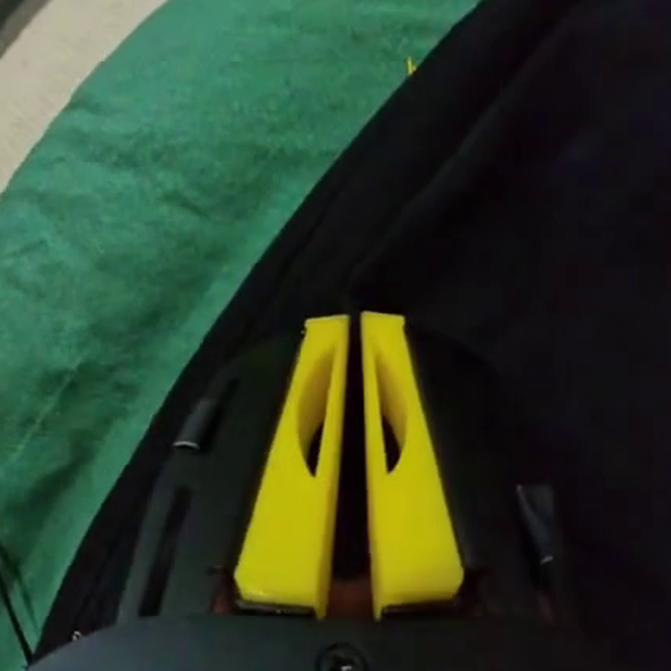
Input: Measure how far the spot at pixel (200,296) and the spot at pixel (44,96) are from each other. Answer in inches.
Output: 10.5 in
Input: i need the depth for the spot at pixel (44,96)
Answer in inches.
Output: 12.3 in
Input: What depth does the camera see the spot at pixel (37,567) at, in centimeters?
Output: 25.0 cm
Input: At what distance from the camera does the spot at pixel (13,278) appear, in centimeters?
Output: 26.5 cm
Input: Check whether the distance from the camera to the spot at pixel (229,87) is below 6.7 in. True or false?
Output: false
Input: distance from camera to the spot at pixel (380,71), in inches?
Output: 9.9 in
